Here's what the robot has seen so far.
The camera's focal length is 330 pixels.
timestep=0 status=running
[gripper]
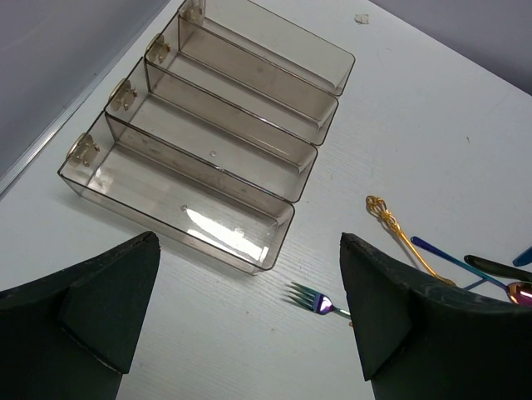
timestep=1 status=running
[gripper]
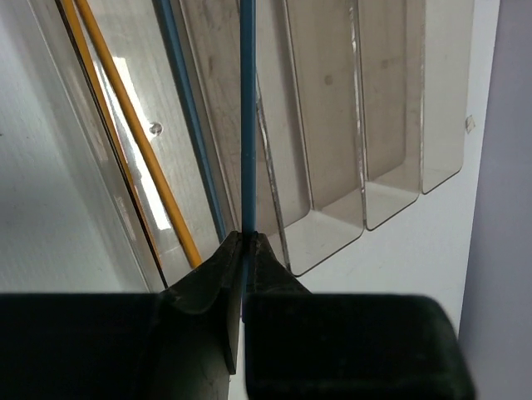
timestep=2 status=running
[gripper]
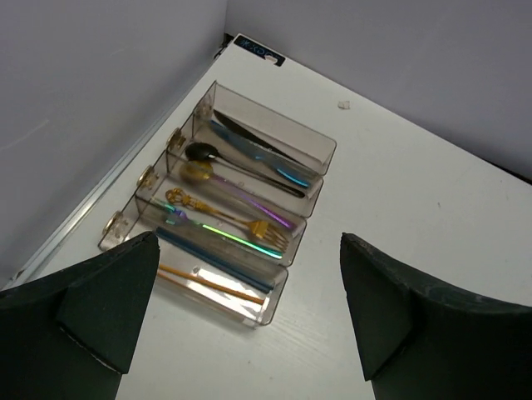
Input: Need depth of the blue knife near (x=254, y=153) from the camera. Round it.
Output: 56 centimetres, roughly.
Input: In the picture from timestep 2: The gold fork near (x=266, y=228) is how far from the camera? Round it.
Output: It's about 50 centimetres away.
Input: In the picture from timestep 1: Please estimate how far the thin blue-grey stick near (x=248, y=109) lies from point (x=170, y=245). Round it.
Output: 14 centimetres or so.
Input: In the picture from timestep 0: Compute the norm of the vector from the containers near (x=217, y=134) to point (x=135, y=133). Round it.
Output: Around 11 centimetres.
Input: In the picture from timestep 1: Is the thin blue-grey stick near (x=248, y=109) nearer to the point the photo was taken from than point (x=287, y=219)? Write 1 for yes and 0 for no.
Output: 1
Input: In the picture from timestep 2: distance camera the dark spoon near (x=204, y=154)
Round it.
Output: Maybe 54 centimetres.
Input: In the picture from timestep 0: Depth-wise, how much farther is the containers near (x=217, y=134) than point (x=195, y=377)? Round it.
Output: It's 9 centimetres deeper.
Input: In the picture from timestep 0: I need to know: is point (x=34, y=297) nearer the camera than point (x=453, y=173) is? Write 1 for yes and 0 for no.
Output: 1
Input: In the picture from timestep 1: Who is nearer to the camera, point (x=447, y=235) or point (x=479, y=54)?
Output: Point (x=479, y=54), it seems.
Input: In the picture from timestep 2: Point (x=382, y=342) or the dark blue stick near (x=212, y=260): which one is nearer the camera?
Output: Point (x=382, y=342).
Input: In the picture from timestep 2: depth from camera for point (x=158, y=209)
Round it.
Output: Its depth is about 43 centimetres.
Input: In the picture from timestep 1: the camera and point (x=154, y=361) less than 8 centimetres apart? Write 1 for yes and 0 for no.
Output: 1
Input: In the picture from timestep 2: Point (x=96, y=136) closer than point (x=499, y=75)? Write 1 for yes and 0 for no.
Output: 1
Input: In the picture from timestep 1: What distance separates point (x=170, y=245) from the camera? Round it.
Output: I'd estimate 23 centimetres.
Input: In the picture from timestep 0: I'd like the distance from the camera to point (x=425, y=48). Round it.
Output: Roughly 56 centimetres.
